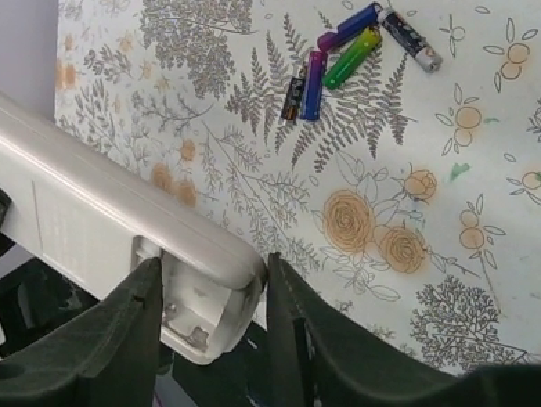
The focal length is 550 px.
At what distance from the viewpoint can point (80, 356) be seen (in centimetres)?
8.0

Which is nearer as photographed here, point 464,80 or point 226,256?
point 226,256

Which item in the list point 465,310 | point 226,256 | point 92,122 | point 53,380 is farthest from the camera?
point 92,122

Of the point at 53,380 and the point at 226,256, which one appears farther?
the point at 226,256

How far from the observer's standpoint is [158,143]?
492mm

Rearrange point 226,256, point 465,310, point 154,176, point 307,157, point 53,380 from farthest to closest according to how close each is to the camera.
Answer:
point 154,176
point 307,157
point 465,310
point 226,256
point 53,380

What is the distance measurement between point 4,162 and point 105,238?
36 mm

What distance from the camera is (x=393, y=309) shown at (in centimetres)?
32.7

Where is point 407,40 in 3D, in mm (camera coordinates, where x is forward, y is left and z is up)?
(286, -70, 84)

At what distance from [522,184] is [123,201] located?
0.199 m

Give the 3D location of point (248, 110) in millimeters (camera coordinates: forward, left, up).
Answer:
(396, 17, 68)

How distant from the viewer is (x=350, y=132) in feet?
1.090

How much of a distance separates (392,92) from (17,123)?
0.709 ft

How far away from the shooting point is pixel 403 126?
0.306 metres

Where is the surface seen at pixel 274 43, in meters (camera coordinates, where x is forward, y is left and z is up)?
(0.369, -0.002, 0.108)

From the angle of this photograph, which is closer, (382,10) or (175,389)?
(382,10)

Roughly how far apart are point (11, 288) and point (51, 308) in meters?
0.040

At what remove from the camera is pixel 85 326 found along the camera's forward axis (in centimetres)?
9.4

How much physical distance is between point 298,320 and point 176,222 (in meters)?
0.054

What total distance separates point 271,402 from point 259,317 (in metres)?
0.067

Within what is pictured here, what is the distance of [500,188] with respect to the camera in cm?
27.2

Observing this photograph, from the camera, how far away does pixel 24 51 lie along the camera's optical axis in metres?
0.643

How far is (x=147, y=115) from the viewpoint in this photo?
500 mm
